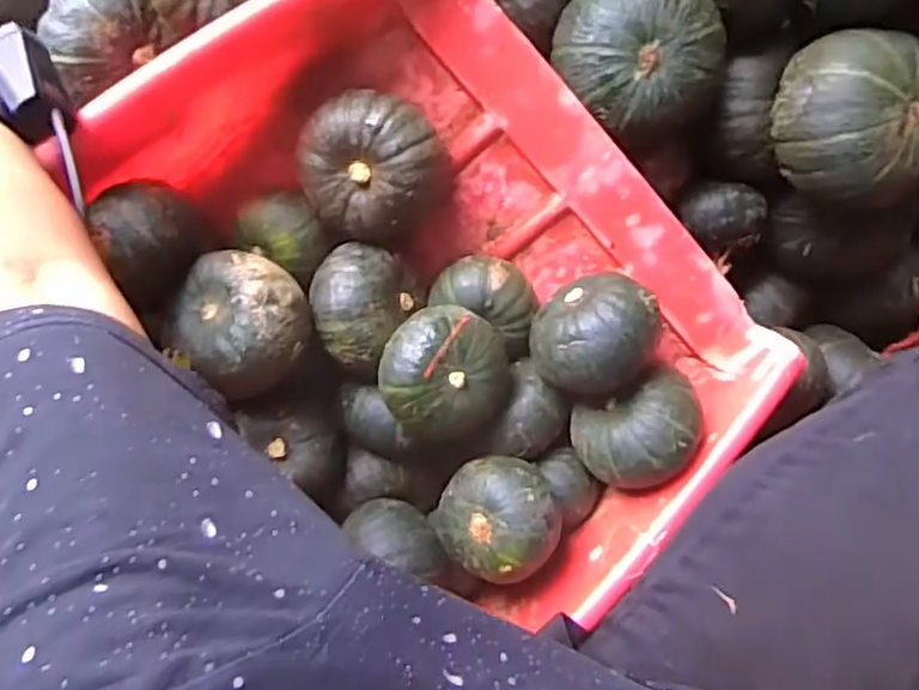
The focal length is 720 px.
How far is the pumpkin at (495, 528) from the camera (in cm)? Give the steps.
Opposite edges: (428, 518), (562, 518)
Real span ≈ 9.3 cm
Span in the image = 562 − 428 = 134 px
Distance = focal length × real span ÷ span in the image = 720 × 9.3 ÷ 134 = 50.0 cm
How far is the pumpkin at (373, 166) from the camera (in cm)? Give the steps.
Opposite edges: (373, 89), (373, 244)
Real span ≈ 10.8 cm
Span in the image = 244 − 89 = 155 px
Distance = focal length × real span ÷ span in the image = 720 × 10.8 ÷ 155 = 50.2 cm
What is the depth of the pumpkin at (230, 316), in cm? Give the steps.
Opposite edges: (188, 273), (295, 366)
Real span ≈ 9.6 cm
Span in the image = √((295 − 188)² + (366 − 273)²) = 142 px
Distance = focal length × real span ÷ span in the image = 720 × 9.6 ÷ 142 = 48.7 cm
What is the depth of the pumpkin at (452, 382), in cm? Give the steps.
Opposite edges: (442, 304), (442, 443)
Real span ≈ 9.5 cm
Span in the image = 443 − 304 = 139 px
Distance = focal length × real span ÷ span in the image = 720 × 9.5 ÷ 139 = 49.2 cm
